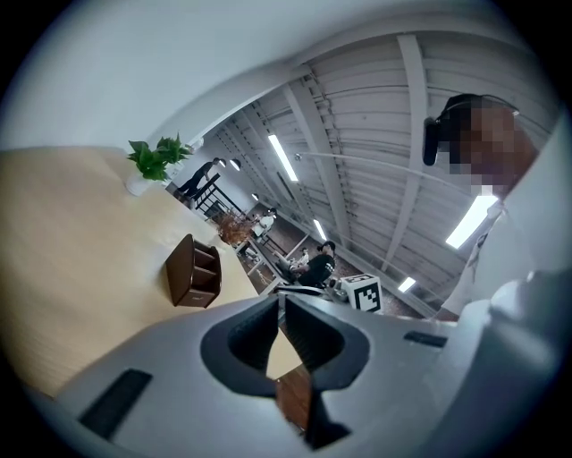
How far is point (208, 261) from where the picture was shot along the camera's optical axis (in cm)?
32.8

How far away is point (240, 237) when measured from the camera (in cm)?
62.9

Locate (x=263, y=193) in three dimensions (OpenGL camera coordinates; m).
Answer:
(-0.678, 1.065, -3.968)

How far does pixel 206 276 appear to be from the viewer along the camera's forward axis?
0.293 m

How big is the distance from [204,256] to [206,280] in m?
0.061

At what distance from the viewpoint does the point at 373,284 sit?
0.212 meters

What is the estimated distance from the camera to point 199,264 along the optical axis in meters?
0.312

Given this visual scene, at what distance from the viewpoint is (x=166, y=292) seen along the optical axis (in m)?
0.231

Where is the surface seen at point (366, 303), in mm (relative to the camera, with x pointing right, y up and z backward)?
(146, -135, -202)

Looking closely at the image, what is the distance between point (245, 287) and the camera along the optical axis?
0.594 meters

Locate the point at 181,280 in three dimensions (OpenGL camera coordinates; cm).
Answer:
(-22.3, -11.1, -23.8)

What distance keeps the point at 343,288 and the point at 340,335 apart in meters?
0.216

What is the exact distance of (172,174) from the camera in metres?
1.311

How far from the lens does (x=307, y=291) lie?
10.63 inches
